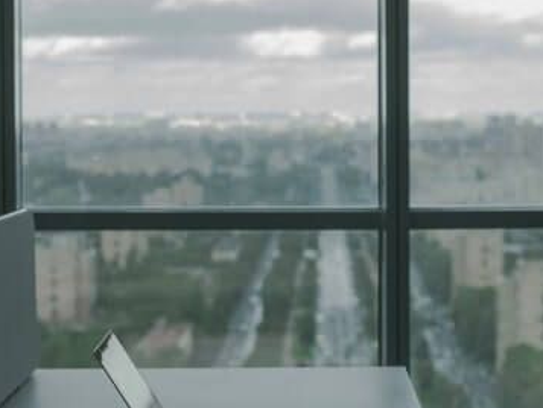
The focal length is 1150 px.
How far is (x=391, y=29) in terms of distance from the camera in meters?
3.63

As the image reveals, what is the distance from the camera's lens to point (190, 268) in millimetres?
3731

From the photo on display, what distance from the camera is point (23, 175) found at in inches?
148

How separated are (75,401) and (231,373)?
0.39 m

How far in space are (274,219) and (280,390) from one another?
117cm

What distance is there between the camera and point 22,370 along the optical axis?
106 inches

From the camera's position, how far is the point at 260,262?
12.2 ft

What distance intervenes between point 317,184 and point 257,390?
4.06ft

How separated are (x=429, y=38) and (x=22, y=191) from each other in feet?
4.59

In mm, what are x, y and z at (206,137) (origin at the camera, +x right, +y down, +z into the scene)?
(-211, -215, 3751)

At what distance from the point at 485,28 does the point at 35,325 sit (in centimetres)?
176

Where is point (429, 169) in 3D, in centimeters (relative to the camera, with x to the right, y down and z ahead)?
(51, -11, 367)

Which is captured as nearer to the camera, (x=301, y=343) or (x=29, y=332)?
(x=29, y=332)

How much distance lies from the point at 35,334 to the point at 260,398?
2.12 feet

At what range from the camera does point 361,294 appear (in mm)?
3721

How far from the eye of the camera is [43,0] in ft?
12.3

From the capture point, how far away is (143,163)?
3.74 metres

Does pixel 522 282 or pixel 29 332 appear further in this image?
pixel 522 282

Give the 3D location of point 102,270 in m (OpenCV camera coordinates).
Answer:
(-0.54, 0.21, 3.74)

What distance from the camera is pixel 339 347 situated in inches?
147
